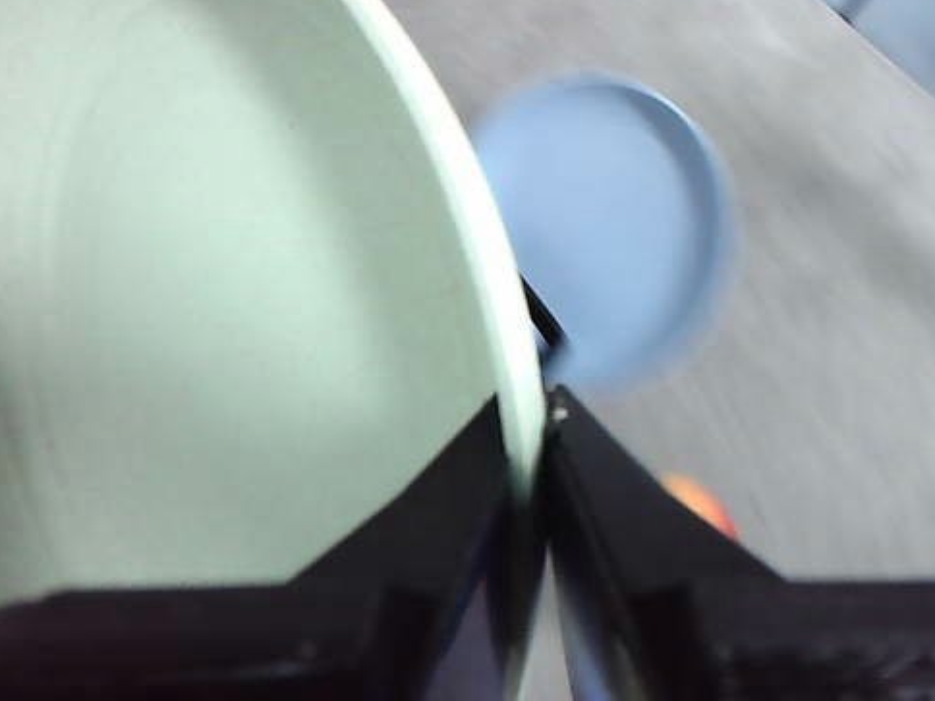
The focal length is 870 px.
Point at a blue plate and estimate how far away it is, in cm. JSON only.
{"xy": [605, 180], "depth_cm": 55.5}
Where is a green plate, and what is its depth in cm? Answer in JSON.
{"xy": [219, 294], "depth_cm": 18.6}
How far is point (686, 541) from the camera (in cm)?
8.6
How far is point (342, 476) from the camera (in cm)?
17.5
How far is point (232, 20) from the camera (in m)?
0.169
